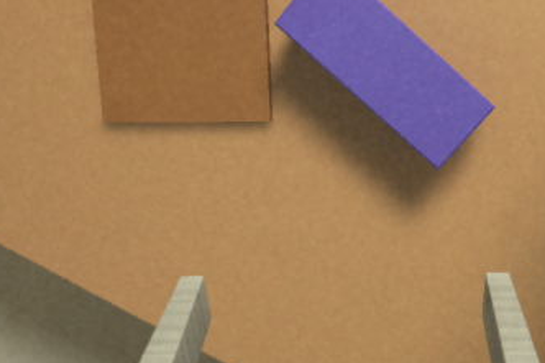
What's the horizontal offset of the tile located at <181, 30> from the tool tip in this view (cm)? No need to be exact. 9 centimeters to the left
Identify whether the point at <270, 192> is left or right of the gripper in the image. Left
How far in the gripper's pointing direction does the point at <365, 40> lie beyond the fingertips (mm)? 173 millimeters
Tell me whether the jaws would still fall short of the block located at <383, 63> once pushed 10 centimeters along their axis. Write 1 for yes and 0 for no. 1
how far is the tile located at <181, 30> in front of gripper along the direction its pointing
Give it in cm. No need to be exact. 22 centimeters
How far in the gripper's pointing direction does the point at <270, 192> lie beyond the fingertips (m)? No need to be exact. 0.19 meters
